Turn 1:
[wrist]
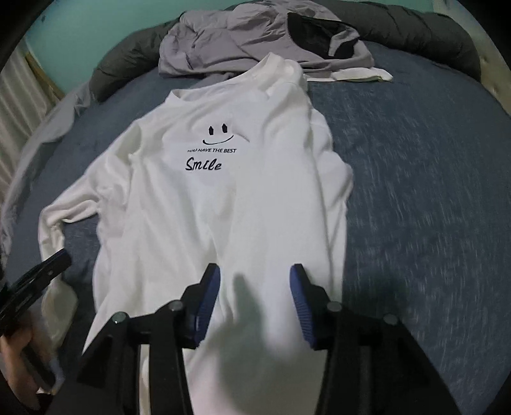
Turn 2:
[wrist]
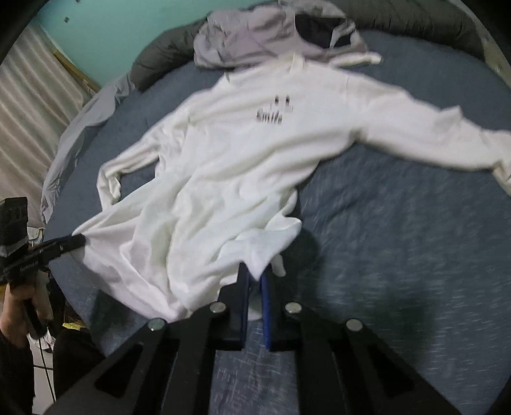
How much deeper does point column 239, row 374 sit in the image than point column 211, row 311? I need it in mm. 69
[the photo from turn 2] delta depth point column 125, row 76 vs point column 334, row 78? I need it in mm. 647
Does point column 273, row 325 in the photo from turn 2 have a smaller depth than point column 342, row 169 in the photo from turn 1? yep
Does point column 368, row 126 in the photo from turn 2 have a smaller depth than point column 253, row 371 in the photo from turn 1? nope
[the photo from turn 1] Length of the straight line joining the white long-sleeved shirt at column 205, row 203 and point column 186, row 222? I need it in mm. 24
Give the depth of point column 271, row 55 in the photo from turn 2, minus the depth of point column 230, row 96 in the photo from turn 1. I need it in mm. 179
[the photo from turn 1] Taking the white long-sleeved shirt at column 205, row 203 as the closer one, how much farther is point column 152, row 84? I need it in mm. 261
